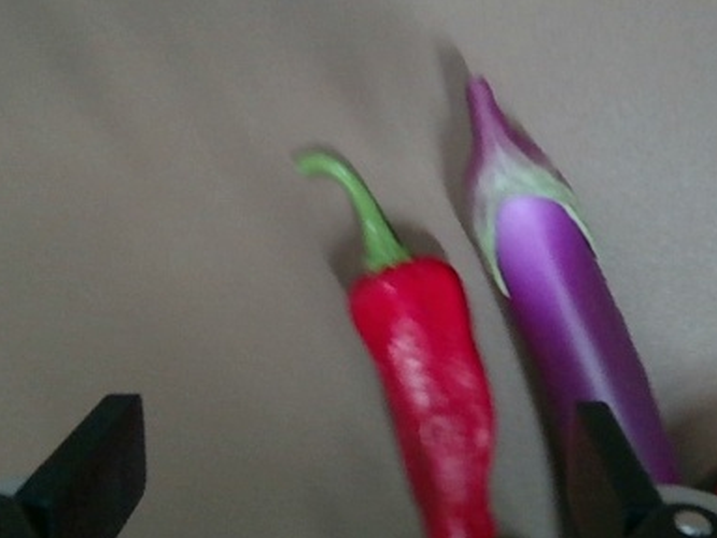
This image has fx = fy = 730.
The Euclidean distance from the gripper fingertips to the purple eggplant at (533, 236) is 3.9 in.
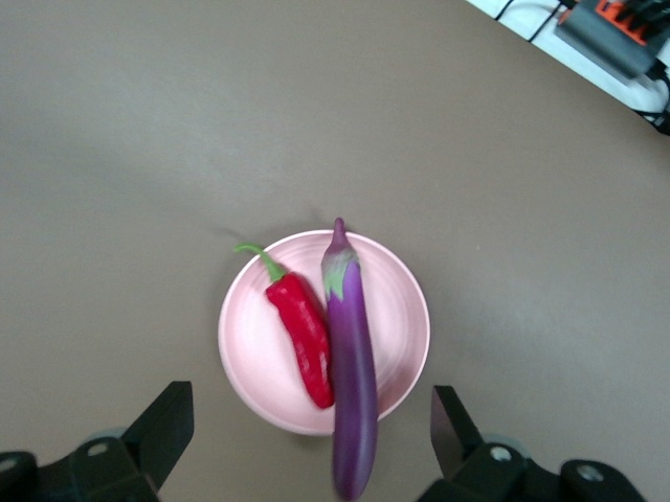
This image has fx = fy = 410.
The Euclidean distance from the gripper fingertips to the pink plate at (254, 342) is 9.7 in.
